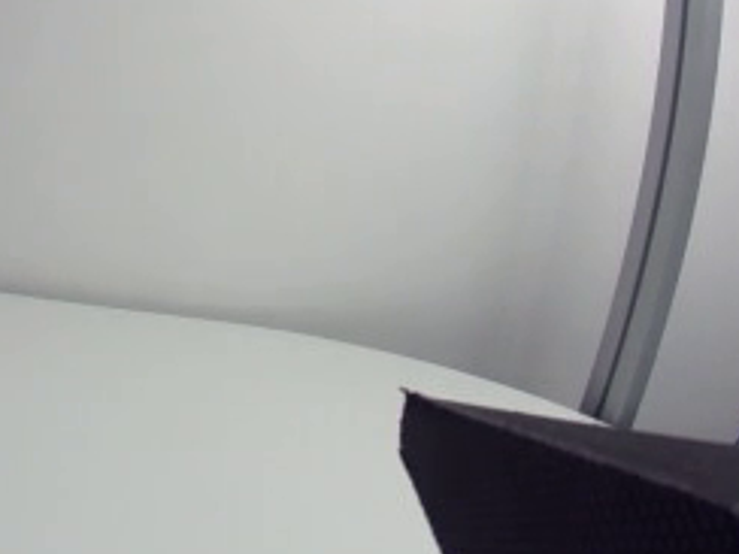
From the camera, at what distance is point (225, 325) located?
77.9cm

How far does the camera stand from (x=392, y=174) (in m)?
0.828

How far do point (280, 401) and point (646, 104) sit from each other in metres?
0.681

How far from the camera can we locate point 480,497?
0.307 ft

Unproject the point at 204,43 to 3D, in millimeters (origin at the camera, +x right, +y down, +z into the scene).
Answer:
(-175, -257, 714)

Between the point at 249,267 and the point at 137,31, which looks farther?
the point at 249,267

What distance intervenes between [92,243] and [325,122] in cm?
30.3

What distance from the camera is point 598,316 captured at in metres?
0.997

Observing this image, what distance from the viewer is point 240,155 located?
0.762 m

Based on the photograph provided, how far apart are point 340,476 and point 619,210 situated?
0.644 meters

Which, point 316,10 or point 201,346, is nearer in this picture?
point 201,346

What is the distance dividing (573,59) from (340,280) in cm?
42.9

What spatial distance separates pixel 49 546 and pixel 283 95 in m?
0.563

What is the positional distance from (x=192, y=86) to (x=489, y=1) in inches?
15.12

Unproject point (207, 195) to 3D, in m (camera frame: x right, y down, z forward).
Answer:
(-0.183, -0.093, 0.763)

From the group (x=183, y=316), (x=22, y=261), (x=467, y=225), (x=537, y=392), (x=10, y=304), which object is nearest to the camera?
(x=10, y=304)

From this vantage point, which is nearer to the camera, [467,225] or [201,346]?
[201,346]

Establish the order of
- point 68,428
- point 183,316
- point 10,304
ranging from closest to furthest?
point 68,428
point 10,304
point 183,316

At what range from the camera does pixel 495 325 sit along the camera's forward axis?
0.939 meters

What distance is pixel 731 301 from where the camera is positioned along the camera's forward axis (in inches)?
41.66

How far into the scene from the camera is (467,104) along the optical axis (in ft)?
2.741

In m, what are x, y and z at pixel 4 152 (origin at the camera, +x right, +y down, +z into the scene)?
(-0.396, -0.136, 0.673)

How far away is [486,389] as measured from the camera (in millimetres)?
752
